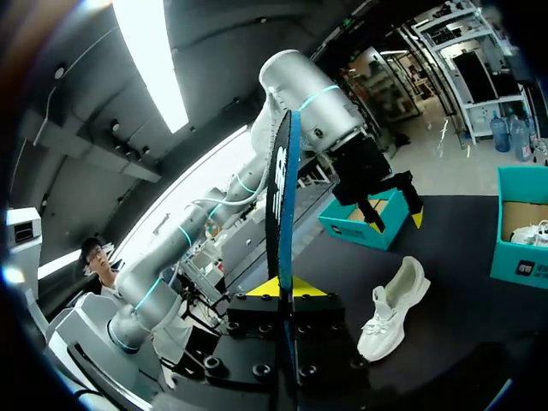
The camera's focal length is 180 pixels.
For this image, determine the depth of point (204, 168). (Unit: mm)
4492 millimeters

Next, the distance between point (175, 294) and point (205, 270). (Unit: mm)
2580 millimeters

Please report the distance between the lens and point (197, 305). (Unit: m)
3.267 meters

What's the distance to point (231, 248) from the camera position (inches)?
81.7 inches

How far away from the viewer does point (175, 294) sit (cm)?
35.2 centimeters

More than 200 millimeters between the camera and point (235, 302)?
no

